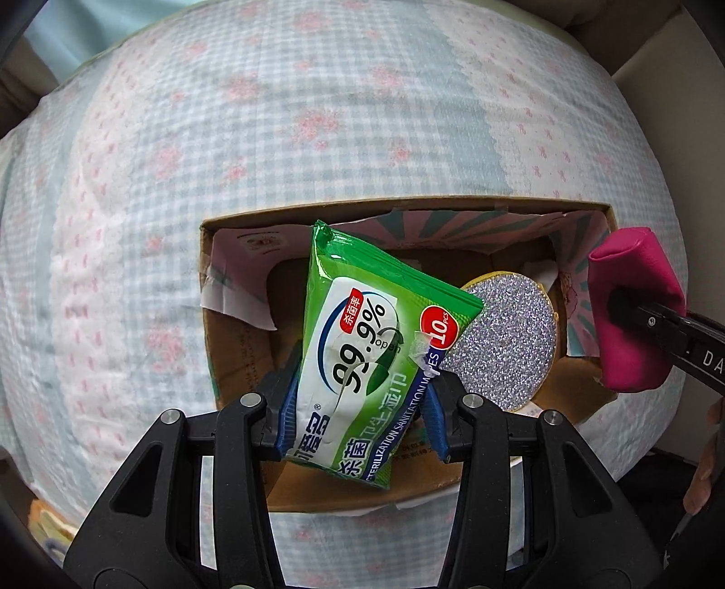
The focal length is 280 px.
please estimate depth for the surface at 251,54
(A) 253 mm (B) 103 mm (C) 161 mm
(A) 253 mm
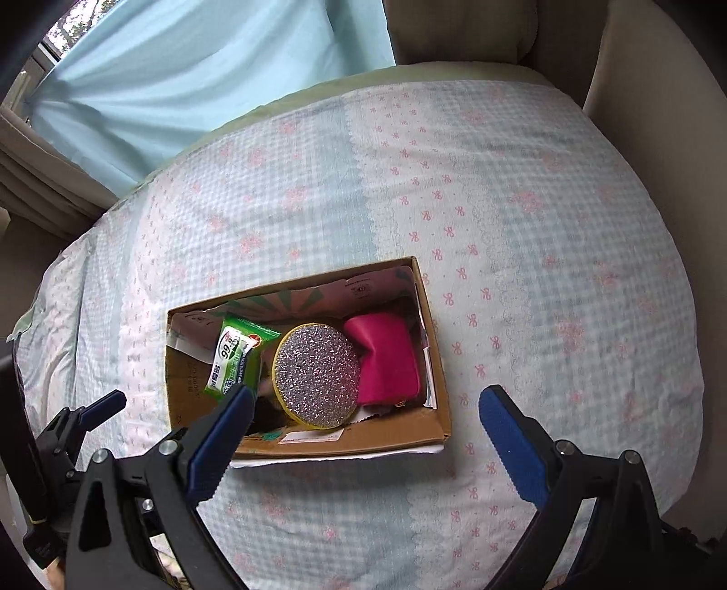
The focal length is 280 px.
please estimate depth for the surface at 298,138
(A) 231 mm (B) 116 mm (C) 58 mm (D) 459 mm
(D) 459 mm
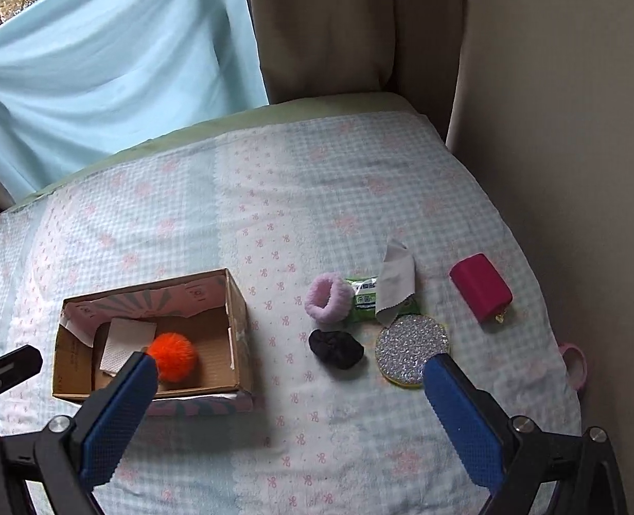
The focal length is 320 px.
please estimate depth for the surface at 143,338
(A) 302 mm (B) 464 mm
(B) 464 mm
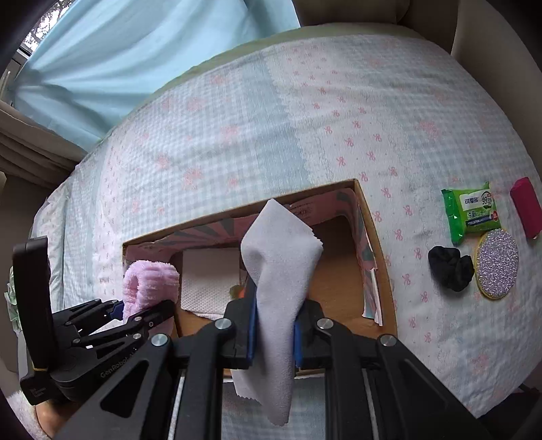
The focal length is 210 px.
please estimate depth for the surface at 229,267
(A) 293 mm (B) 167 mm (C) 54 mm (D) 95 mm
(A) 293 mm
